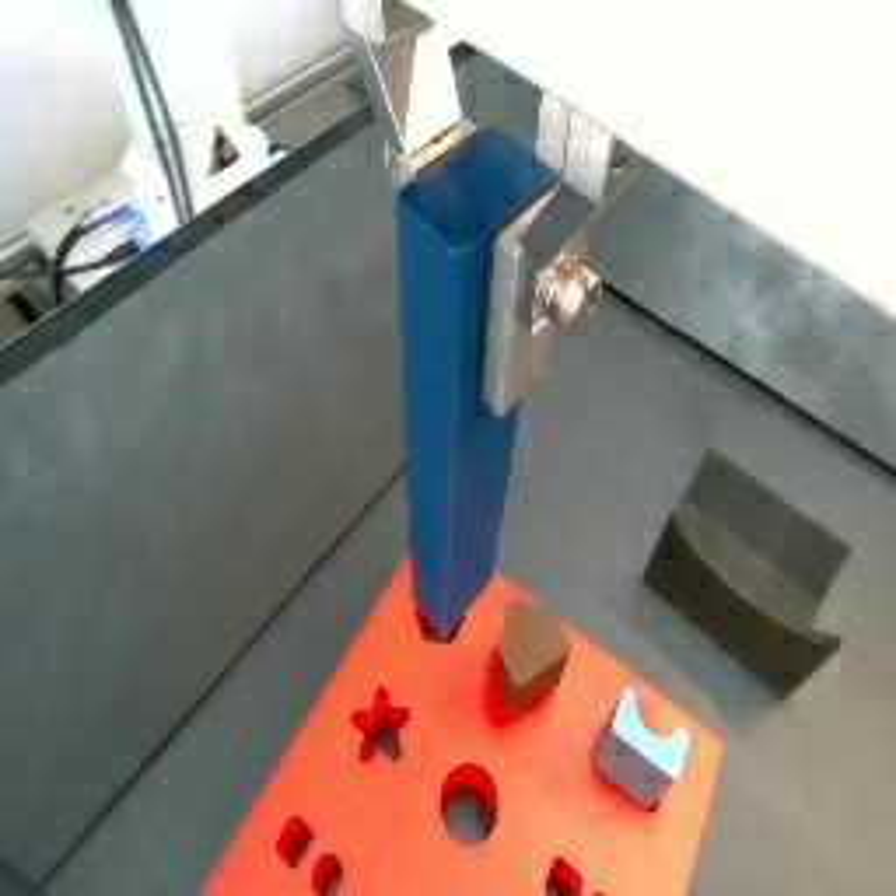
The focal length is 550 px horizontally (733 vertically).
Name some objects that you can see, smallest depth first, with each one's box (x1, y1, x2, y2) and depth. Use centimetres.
- light blue block: [595, 686, 690, 808], 30.1 cm
- brown wooden block: [497, 602, 570, 714], 32.4 cm
- red shape sorter board: [203, 560, 721, 896], 33.4 cm
- black curved block: [644, 452, 850, 696], 45.5 cm

